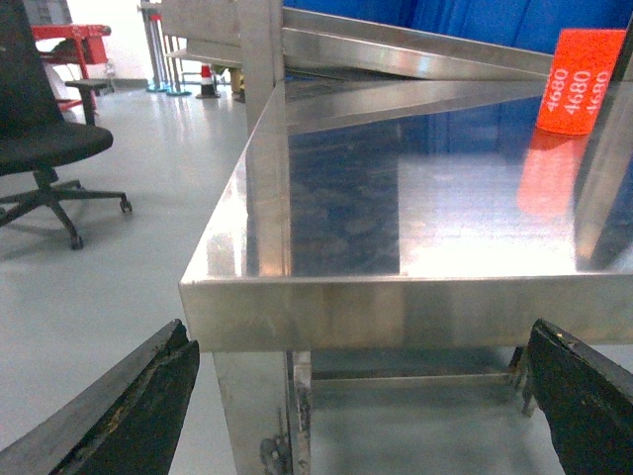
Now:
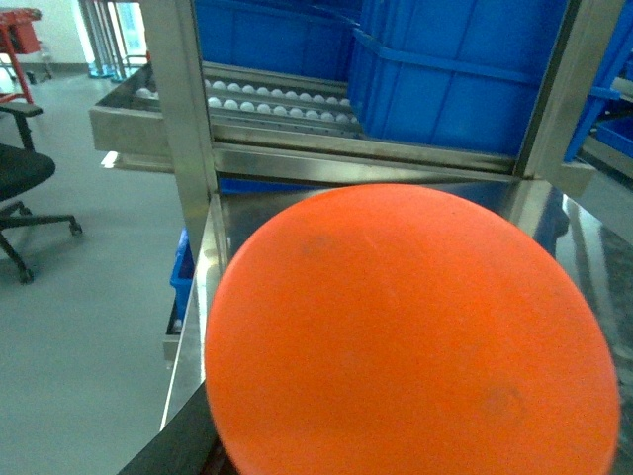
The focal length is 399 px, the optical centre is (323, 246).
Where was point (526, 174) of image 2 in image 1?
[626, 78]
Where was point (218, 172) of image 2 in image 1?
[285, 61]
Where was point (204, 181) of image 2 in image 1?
[271, 65]
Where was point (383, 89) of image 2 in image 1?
out of view
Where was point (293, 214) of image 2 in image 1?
moved
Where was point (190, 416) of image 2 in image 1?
on the gripper
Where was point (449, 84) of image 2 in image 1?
out of view
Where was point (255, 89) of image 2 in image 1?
hidden
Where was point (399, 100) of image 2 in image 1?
out of view
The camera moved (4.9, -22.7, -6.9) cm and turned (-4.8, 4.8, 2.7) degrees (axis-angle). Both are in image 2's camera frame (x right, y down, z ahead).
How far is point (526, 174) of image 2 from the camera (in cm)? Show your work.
Same point in image 1: (626, 78)
Lens distortion: small
Without the rotation = (626, 78) rotated by (4.8, -4.8, -2.7) degrees = (578, 35)
Shift in y = 35 - 174 = -139 px
Pixels from centre = 35 - 246 = -211 px
Depth = (focal length * move down - pixels from centre * move ahead) / shift = (399 * (-22.7) - (-211) * (-6.9)) / (-139) = (-9057.3 - 1455.9) / (-139) = -10513.2 / (-139) = 75.6 cm
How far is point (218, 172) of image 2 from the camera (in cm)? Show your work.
Same point in image 1: (285, 61)
Lens distortion: small
Without the rotation = (285, 61) rotated by (4.8, -4.8, -2.7) degrees = (238, 19)
Shift in y = 19 - 172 = -153 px
Pixels from centre = 19 - 246 = -227 px
Depth = (focal length * move down - pixels from centre * move ahead) / shift = (399 * (-22.7) - (-227) * (-6.9)) / (-153) = (-9057.3 - 1566.3) / (-153) = -10623.6 / (-153) = 69.4 cm
